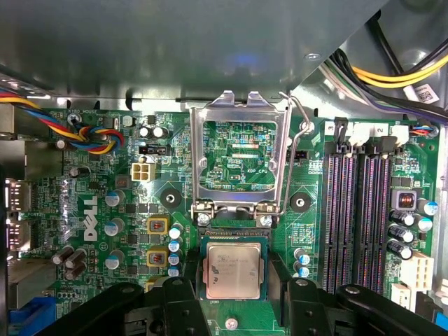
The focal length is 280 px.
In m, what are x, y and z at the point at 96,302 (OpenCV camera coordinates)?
(-0.042, 0.043, 0.092)

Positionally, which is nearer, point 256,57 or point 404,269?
point 256,57

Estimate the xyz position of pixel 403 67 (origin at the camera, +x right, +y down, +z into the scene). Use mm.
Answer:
(111, -65, 167)

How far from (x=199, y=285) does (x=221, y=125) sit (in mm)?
88

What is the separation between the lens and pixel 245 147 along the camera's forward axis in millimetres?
159

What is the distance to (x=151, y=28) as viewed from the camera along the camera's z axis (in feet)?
0.242

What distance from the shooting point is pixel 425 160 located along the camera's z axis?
16.0cm

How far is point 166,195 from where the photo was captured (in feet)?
0.524

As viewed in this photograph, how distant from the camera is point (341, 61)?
137 mm

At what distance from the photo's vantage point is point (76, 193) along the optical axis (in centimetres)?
16.0

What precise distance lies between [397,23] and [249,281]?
6.97 inches

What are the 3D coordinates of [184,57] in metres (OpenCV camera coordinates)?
(-0.013, -0.040, 0.094)

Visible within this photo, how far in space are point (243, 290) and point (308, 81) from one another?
127 millimetres

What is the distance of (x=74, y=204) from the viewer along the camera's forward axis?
0.160 meters

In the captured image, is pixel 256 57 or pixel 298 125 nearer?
pixel 256 57

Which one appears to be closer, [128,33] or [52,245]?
[128,33]

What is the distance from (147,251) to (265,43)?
125 mm

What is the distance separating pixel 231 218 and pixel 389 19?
153 mm

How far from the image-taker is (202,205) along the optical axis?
0.515 ft

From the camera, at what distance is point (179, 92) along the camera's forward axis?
0.473 feet

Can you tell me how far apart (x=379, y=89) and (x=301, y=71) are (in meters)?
0.081
